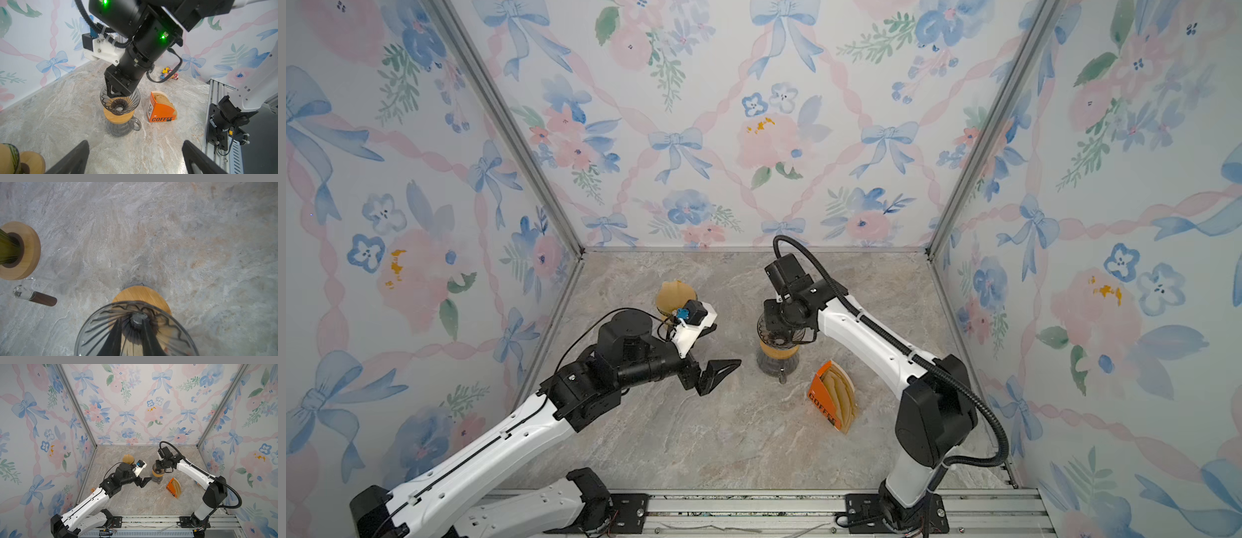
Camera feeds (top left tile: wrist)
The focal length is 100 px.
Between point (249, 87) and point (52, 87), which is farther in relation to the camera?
point (52, 87)

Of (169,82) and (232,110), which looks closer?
(232,110)

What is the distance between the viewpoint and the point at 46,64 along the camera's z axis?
479mm

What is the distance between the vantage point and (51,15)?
1.389 ft

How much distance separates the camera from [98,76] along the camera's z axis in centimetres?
56.1

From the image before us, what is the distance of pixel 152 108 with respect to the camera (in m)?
0.36

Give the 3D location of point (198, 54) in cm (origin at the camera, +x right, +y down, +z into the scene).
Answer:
(37.4, -19.7, 59.1)

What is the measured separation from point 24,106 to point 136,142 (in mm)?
486

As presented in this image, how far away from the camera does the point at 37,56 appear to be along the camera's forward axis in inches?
17.19

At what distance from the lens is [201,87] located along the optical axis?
57.4 cm

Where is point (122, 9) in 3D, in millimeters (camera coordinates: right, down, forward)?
(-18, -93, 122)

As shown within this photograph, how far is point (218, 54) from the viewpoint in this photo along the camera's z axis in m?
0.54

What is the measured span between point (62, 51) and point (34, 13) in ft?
0.54

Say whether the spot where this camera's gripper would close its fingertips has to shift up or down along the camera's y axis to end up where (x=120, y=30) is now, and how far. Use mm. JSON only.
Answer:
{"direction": "up", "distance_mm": 129}

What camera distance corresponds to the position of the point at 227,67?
1.811 feet

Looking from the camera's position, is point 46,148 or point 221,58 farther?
point 221,58

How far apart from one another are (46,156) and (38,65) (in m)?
0.38

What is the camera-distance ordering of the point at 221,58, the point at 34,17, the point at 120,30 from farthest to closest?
the point at 221,58
the point at 34,17
the point at 120,30

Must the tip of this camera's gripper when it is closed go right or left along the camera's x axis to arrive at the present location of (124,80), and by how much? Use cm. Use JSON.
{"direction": "left", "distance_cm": 2.3}

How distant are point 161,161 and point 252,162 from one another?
0.33 metres

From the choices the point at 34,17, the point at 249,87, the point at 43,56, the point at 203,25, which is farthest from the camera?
the point at 203,25

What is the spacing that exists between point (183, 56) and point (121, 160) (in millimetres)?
642

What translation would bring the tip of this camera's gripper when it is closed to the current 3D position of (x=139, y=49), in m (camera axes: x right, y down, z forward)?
(0.005, -0.112, 0.070)

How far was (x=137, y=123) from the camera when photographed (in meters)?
0.36

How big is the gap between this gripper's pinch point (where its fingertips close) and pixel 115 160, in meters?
0.29

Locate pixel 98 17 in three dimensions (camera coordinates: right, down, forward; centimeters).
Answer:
(-5.1, -8.8, 12.9)

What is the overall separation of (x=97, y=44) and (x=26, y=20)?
16.18 inches
